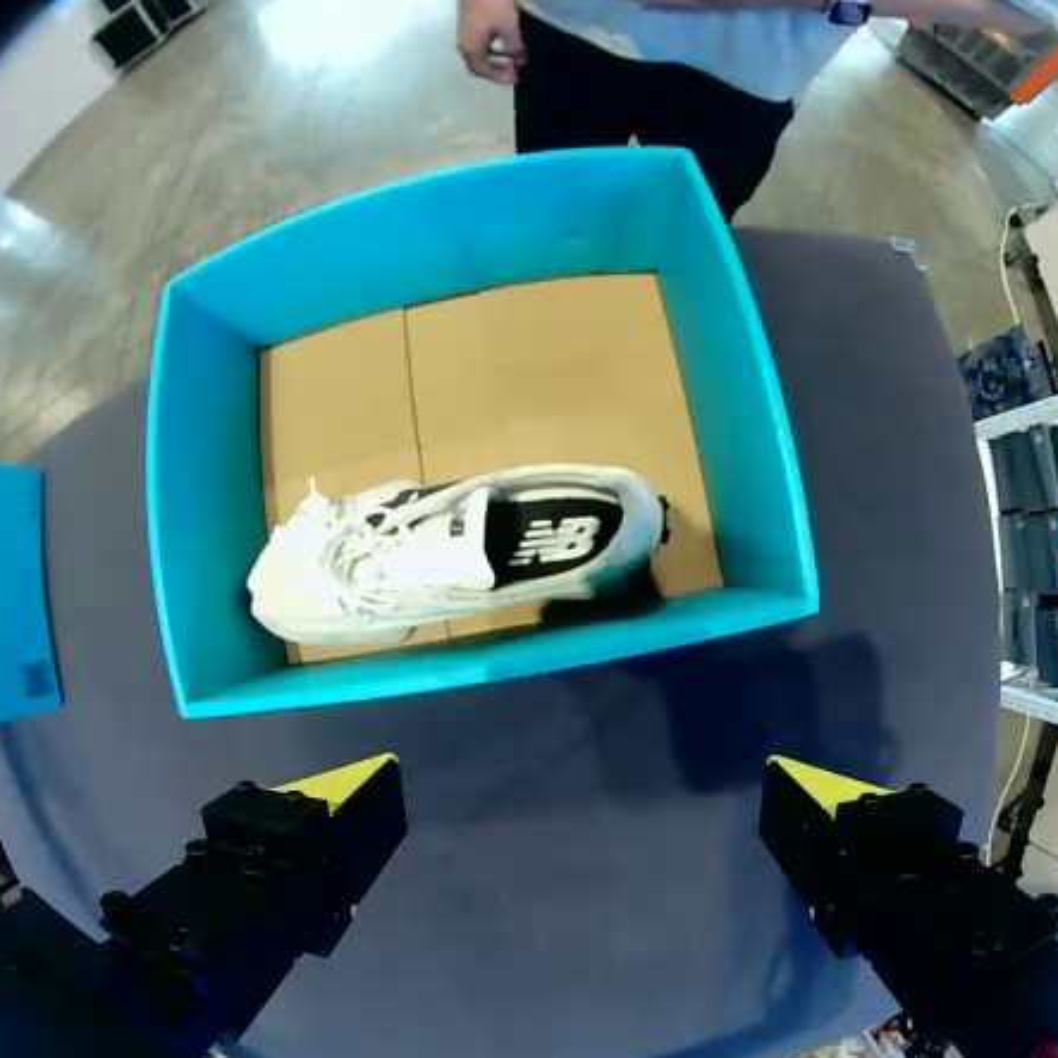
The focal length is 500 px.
Exchanging the teal shoebox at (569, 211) with the shoe, does the teal shoebox travel toward the image's left or right side?
left

Which of the teal shoebox or the shoe would come nearer the other if slid leftward in the camera's view?
the teal shoebox

